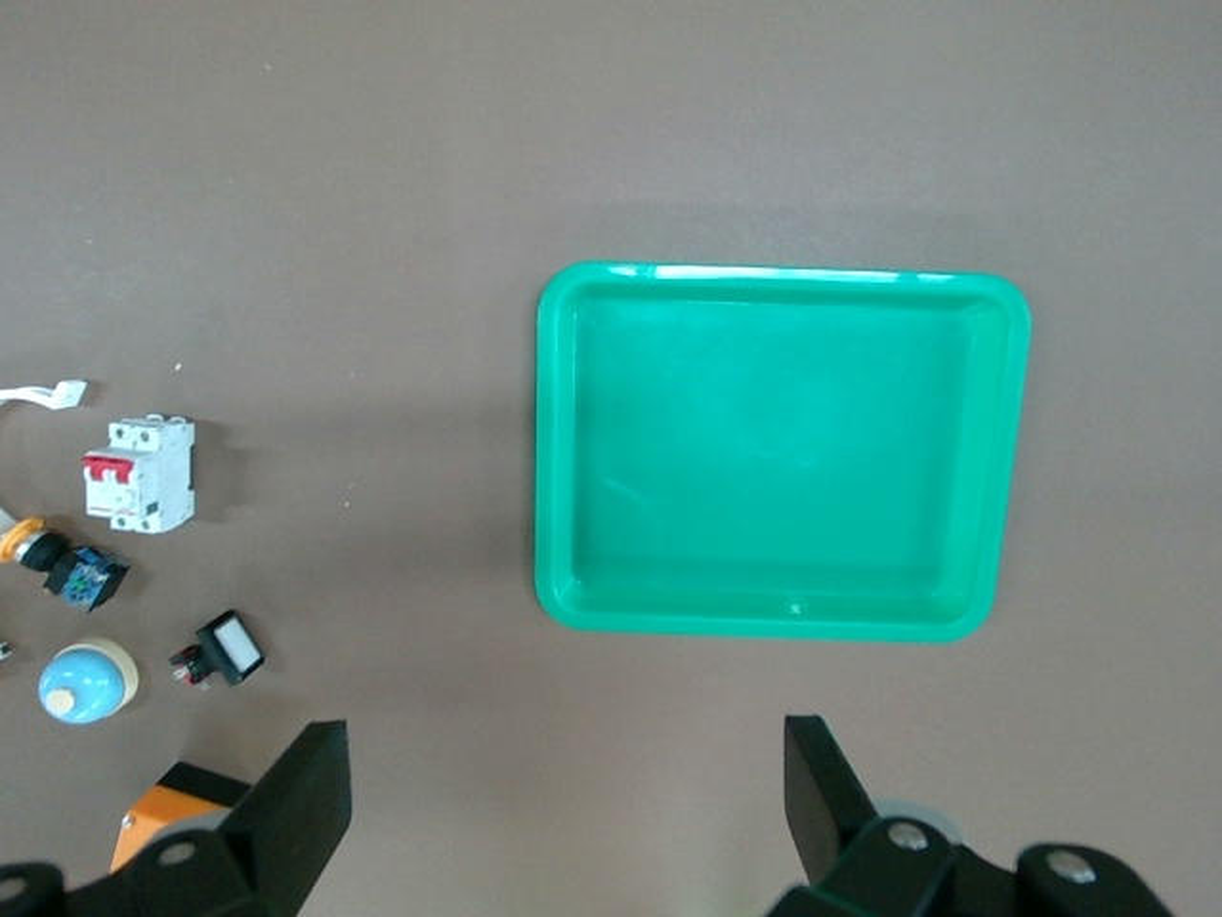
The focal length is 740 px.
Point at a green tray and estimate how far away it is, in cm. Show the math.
Position in the image: (778, 444)
Edges: (537, 445), (1010, 460)
Span in pixels = √((1010 − 537)² + (460 − 445)²) = 473 px
Physical span ≈ 33.2 cm
Depth = focal length × physical span ÷ span in pixels = 740 × 33.2 ÷ 473 = 51.9 cm
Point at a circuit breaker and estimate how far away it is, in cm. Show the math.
Position in the image: (138, 478)
Edges: (138, 419), (138, 532)
Span in pixels = 532 − 419 = 113 px
Physical span ≈ 8.0 cm
Depth = focal length × physical span ÷ span in pixels = 740 × 8.0 ÷ 113 = 52.4 cm
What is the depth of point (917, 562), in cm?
55.2
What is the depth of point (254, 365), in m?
0.539
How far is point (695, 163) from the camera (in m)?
0.501
